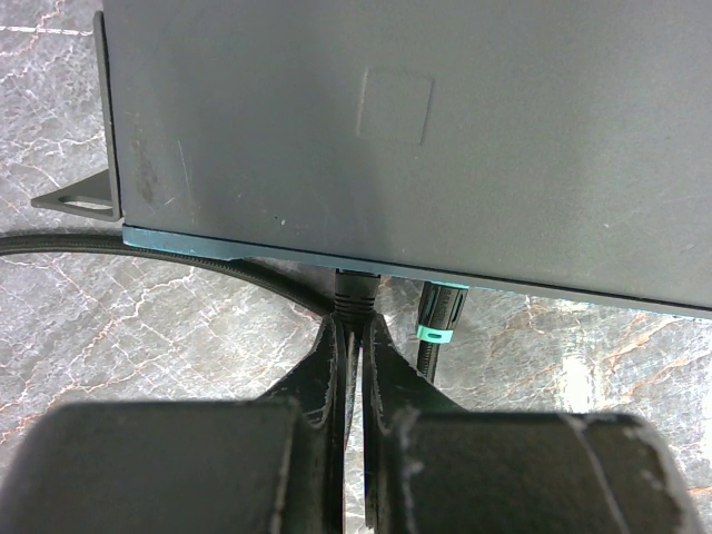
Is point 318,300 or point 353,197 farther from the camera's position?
point 318,300

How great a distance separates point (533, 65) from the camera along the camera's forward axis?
0.079m

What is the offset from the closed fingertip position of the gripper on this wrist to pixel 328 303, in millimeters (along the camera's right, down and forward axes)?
(-10, -7, 3)

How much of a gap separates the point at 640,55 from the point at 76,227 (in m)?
0.161

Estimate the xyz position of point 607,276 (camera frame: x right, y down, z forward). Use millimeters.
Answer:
(54, 2, 95)

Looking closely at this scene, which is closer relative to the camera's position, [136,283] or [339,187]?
[339,187]

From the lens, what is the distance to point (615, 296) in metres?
0.098

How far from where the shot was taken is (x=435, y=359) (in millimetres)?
148

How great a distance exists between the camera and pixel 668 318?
6.00 inches

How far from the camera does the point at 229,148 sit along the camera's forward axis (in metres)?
0.087

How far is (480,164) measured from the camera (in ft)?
0.284

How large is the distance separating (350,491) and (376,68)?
0.097 metres

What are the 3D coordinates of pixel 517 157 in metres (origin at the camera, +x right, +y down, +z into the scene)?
(0.031, -0.022, 0.086)

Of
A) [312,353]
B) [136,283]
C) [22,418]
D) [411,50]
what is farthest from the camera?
[22,418]

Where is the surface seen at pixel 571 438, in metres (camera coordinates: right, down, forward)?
(0.016, 0.013, 0.032)

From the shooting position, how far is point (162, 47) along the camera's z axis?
0.080m

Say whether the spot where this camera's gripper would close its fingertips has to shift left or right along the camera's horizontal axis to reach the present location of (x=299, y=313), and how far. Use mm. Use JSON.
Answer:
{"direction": "left", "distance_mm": 20}

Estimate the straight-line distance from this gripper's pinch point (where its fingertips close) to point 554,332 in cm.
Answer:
7.1

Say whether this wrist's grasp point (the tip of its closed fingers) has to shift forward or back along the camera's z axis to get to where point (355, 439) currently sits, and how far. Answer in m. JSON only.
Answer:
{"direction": "back", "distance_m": 0.044}

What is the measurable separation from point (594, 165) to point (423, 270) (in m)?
0.040

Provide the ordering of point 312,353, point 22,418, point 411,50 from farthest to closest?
point 22,418
point 312,353
point 411,50

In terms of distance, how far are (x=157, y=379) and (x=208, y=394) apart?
20 mm

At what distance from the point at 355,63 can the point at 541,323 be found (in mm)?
114

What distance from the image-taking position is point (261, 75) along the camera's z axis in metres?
0.081

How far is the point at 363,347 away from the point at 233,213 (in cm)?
4.8

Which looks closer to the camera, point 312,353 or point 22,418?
point 312,353

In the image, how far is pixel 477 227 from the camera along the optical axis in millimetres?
92
